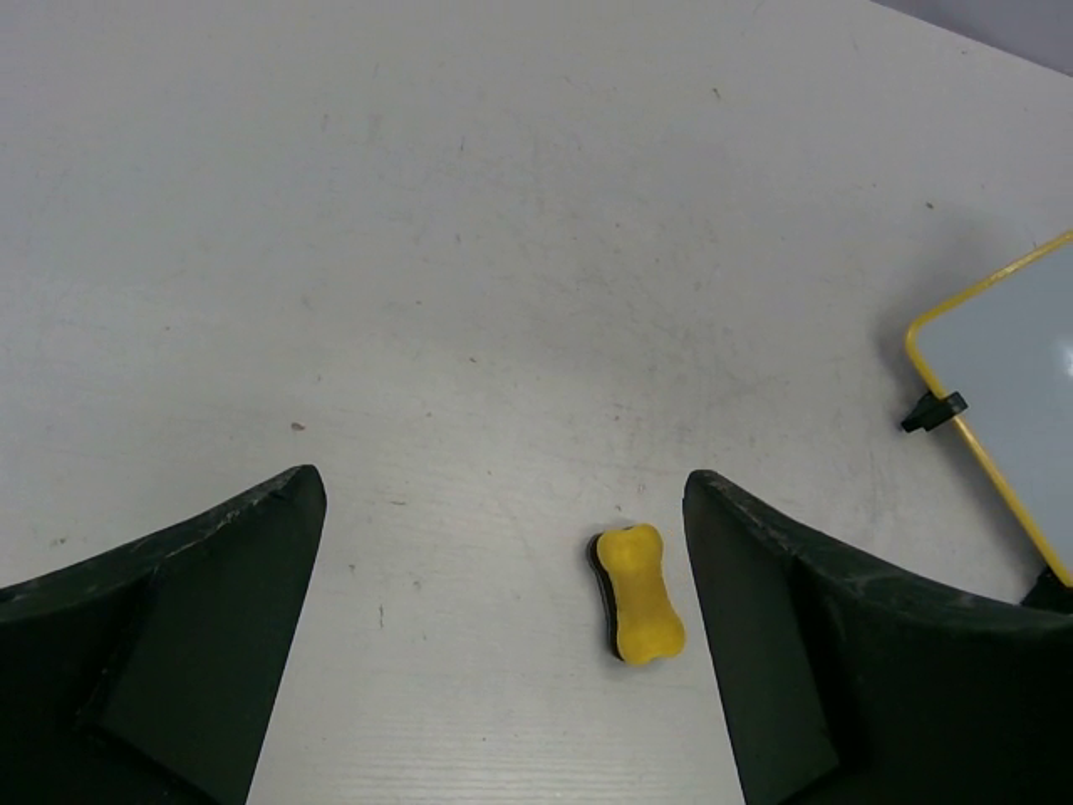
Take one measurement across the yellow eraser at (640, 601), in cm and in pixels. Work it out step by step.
Actual size ≈ 6.9 cm
Endpoints: (623, 531), (654, 658)
Size in pixels = √((654 − 623)² + (658 − 531)²) = 131 px
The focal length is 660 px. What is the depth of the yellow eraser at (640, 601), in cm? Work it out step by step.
Distance = focal length × actual size / size in pixels = 660 × 6.9 / 131 = 34.8 cm
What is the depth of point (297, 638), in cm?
32.3
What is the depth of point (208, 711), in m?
0.10
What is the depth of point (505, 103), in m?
0.45
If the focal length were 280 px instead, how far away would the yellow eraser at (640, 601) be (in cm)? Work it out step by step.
Distance = focal length × actual size / size in pixels = 280 × 6.9 / 131 = 14.7 cm
